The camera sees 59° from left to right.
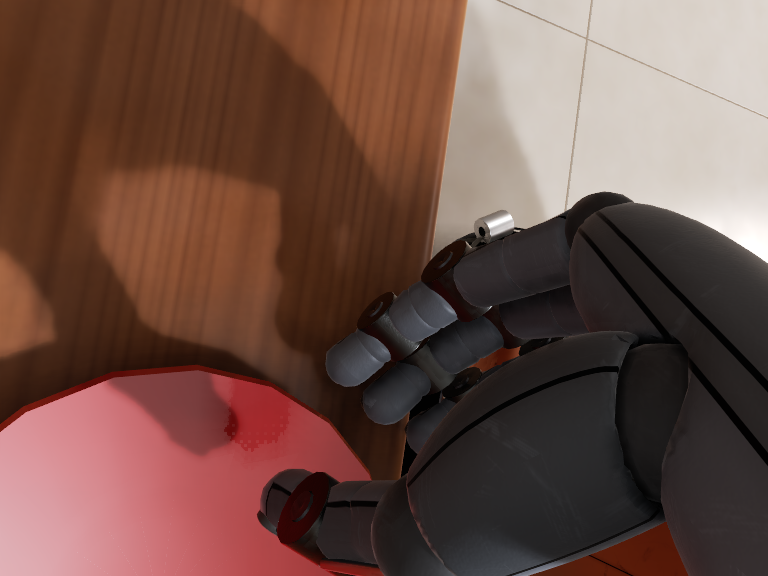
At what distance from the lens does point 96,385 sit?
0.458 ft

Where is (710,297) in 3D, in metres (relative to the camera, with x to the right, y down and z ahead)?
(0.039, 0.001, 0.080)

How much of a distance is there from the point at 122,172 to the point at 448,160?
69.8 centimetres

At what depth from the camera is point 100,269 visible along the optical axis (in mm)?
152

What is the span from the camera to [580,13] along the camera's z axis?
923 mm

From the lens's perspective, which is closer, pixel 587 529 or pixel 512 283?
pixel 587 529

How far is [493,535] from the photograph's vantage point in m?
0.084

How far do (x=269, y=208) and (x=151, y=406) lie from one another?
55 mm

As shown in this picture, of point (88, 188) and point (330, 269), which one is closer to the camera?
point (88, 188)

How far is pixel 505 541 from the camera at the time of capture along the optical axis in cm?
8.4

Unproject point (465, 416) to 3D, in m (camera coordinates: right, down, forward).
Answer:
(0.011, 0.017, 0.088)

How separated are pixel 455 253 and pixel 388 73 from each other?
6.4 cm

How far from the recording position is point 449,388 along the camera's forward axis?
0.173m

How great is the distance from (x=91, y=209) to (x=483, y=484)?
11.1 cm

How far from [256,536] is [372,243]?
0.079m

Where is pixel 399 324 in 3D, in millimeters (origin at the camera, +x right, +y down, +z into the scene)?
(4, 8, 154)

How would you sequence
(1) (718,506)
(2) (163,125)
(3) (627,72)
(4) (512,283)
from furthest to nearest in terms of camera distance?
(3) (627,72) → (2) (163,125) → (4) (512,283) → (1) (718,506)

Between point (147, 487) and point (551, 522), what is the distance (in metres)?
0.103

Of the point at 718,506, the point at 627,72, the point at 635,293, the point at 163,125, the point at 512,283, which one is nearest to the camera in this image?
the point at 718,506

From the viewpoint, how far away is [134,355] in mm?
155

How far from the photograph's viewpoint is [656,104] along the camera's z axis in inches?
38.85

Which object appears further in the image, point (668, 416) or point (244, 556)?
point (244, 556)

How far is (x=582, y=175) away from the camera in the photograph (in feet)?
3.026
